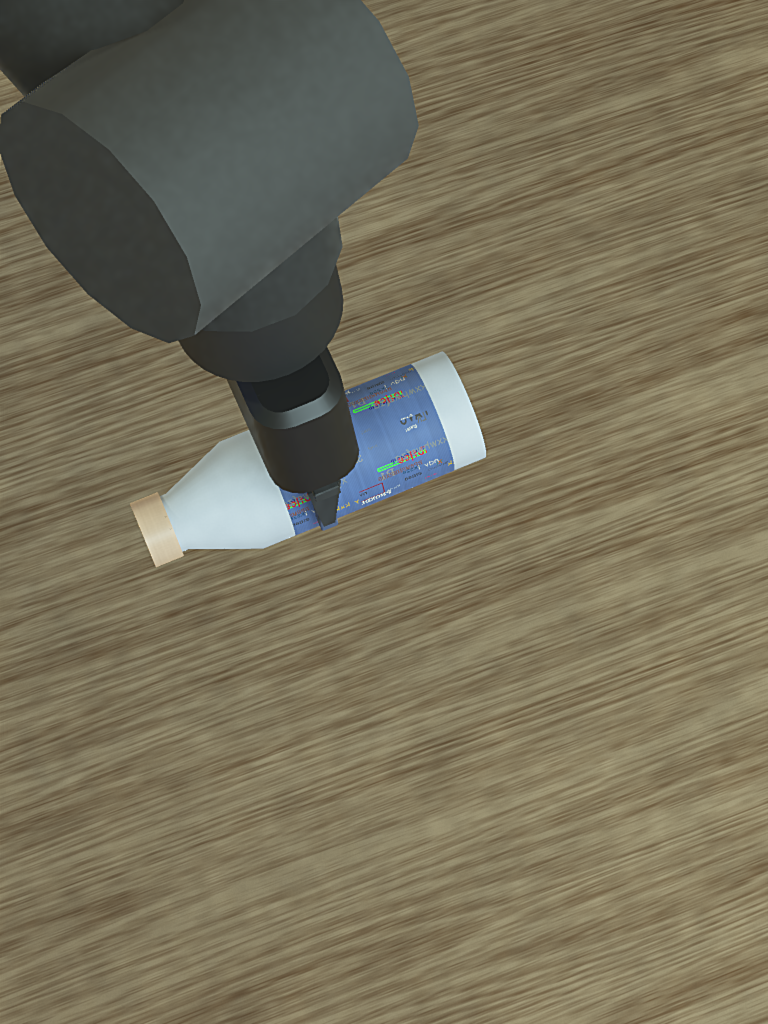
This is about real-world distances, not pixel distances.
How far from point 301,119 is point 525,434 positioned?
4.155 feet

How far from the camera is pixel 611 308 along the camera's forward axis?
231.5 centimetres

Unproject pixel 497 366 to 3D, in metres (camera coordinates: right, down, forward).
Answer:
(0.091, -0.117, 2.283)

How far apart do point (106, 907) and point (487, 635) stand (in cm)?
35.6

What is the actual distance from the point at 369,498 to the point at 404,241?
3.739 feet

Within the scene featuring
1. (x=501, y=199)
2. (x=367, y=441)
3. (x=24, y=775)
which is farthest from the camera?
(x=501, y=199)

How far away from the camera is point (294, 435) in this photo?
3.658 feet

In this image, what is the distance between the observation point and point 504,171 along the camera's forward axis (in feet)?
7.845

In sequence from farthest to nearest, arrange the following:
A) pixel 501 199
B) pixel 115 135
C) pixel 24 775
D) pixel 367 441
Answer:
1. pixel 501 199
2. pixel 24 775
3. pixel 367 441
4. pixel 115 135

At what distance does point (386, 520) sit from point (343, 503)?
976 millimetres

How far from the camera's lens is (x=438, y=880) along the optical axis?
2039mm

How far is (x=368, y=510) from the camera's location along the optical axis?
2208 millimetres

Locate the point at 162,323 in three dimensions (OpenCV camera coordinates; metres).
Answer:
(-0.080, -0.068, 1.022)

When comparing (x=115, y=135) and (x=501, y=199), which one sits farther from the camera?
(x=501, y=199)

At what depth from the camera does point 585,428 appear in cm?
225.1

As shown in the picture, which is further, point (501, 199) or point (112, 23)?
point (501, 199)

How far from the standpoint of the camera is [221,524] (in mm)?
1220

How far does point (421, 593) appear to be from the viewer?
7.113 feet

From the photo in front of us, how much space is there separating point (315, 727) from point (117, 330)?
398mm

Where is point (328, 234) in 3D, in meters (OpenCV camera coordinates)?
(-0.021, -0.104, 1.063)

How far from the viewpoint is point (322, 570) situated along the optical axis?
85.76 inches

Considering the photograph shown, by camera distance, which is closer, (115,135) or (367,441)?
(115,135)
